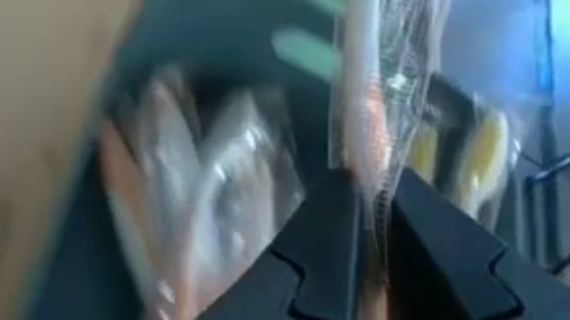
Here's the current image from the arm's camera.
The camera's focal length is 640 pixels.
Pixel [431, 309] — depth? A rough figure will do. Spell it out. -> three inches
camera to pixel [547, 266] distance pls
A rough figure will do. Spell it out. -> sixty-eight inches
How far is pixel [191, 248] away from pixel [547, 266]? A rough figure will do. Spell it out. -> sixty-eight inches
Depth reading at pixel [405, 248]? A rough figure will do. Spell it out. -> three inches
